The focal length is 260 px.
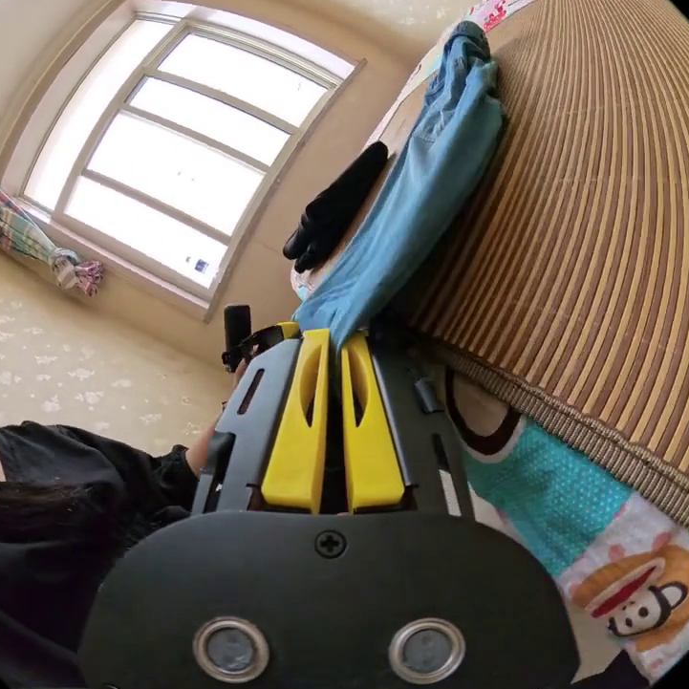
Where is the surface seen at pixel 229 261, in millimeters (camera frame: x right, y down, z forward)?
(-585, -424, 1241)

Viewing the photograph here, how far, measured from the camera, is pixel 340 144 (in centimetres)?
114.3

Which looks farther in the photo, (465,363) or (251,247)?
(251,247)

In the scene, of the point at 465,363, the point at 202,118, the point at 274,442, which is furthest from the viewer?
the point at 202,118

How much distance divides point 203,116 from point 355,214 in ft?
4.540

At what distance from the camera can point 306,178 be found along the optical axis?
3.884ft

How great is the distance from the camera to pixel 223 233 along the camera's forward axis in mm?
1249

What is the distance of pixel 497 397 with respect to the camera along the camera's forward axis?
11.8cm

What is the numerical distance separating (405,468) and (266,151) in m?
1.613

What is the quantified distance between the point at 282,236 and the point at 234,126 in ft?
2.399

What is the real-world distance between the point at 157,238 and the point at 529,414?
5.387ft

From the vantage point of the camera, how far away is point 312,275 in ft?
1.983

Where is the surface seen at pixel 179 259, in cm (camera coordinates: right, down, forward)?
(-89.4, -45.8, 122.6)

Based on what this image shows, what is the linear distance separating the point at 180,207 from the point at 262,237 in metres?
0.517

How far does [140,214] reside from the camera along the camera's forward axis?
42.76 inches

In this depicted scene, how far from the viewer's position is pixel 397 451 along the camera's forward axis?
0.071 meters

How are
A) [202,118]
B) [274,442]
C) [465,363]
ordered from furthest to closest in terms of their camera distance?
[202,118], [465,363], [274,442]

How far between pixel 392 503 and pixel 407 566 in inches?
0.74

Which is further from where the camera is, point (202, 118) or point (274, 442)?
point (202, 118)

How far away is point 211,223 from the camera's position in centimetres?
123.6

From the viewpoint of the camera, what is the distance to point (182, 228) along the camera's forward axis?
118.4 centimetres

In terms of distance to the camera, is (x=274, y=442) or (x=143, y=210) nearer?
(x=274, y=442)

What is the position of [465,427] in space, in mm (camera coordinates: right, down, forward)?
(65, 44, 130)
